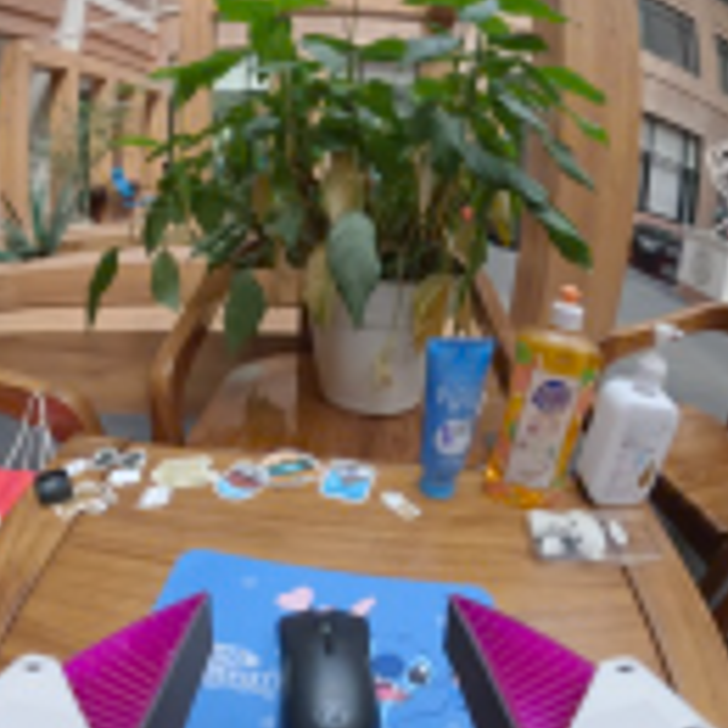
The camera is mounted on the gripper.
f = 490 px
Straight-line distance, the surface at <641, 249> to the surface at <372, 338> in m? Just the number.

7.35

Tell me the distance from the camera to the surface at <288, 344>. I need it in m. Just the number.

1.51

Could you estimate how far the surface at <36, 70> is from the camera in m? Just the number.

3.97

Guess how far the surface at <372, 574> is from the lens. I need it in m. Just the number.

0.37

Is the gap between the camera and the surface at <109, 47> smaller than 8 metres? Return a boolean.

true

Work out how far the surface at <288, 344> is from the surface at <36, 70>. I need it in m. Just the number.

5.61

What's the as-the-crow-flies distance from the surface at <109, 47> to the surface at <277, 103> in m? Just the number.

6.74

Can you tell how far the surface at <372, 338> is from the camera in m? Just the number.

0.84

